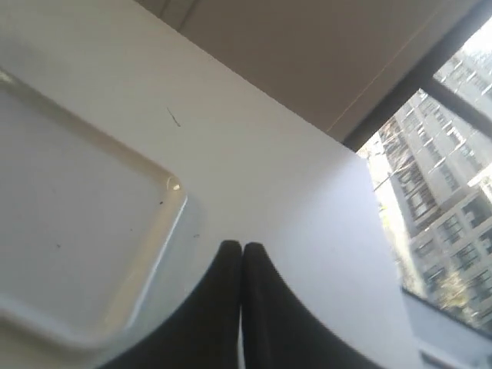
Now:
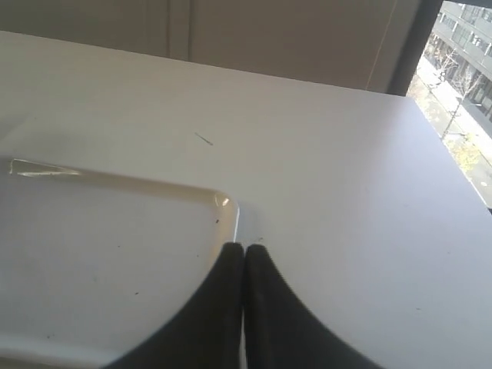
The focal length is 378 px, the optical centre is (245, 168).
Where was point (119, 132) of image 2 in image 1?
[91, 76]
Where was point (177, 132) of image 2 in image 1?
[150, 101]
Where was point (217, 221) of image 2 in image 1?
[161, 203]
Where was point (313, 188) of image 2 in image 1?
[259, 205]
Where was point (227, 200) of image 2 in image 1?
[178, 186]
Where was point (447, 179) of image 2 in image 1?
[371, 241]
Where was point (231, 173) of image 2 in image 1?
[189, 162]
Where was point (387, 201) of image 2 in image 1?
[317, 242]
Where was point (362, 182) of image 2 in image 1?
[302, 216]
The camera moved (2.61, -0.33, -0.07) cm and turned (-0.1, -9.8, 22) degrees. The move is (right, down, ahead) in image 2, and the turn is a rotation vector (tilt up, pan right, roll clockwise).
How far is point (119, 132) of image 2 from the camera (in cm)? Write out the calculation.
In image 1: (91, 76)
Lens distortion: small
With the camera's turn undone = (91, 76) rotated by (0.1, 9.8, -22) degrees = (139, 130)
Shift in x = 139 - 119 = 20 px
Pixels from centre = 139 - 245 = -106 px
Depth = (focal length × move right - pixels from centre × move ahead) / shift = (378 × 2.61 - (-106) × (-0.07)) / 20 = (986.58 - 7.42) / 20 = 979.16 / 20 = 49.0 cm
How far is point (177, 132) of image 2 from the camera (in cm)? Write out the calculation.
In image 1: (150, 101)
Lens distortion: small
With the camera's turn undone = (150, 101) rotated by (0.1, 9.8, -22) degrees = (197, 130)
Shift in x = 197 - 177 = 20 px
Pixels from centre = 197 - 245 = -48 px
Depth = (focal length × move right - pixels from centre × move ahead) / shift = (378 × 2.61 - (-48) × (-0.07)) / 20 = (986.58 - 3.36) / 20 = 983.22 / 20 = 49.2 cm
